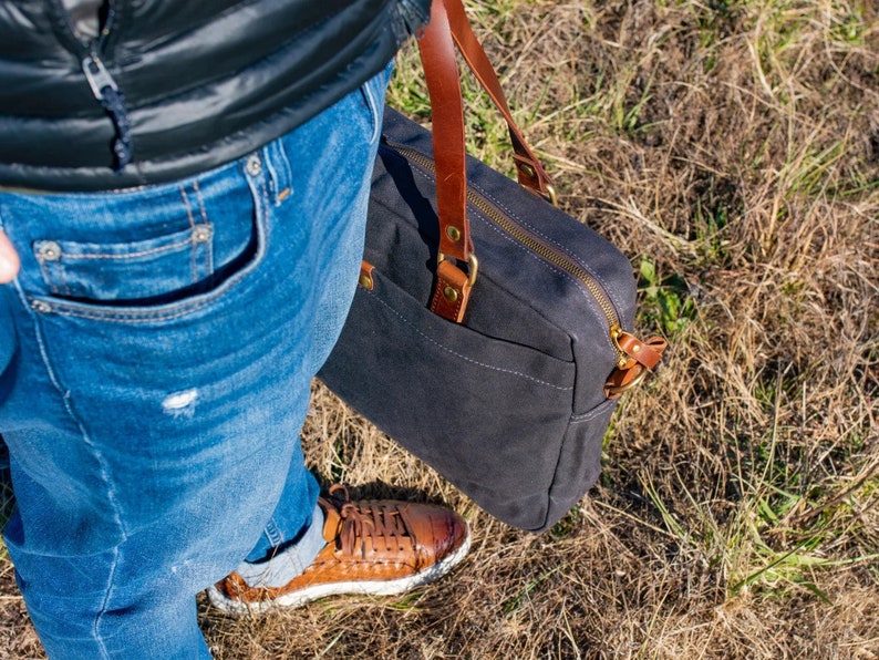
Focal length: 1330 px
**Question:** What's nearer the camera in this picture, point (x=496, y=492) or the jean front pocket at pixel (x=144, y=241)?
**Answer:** The jean front pocket at pixel (x=144, y=241).

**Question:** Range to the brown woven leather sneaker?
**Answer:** ~152 cm.

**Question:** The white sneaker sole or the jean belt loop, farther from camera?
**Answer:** The white sneaker sole.

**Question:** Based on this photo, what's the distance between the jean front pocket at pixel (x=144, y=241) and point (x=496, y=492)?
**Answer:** ~70 cm.

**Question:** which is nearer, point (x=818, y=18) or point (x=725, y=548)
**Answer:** Point (x=725, y=548).

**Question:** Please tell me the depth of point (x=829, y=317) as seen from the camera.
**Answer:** ~175 cm.

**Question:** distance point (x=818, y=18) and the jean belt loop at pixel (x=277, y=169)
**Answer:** ~140 cm.

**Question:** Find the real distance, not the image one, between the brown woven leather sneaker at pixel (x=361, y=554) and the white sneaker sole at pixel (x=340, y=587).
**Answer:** ~5 cm.

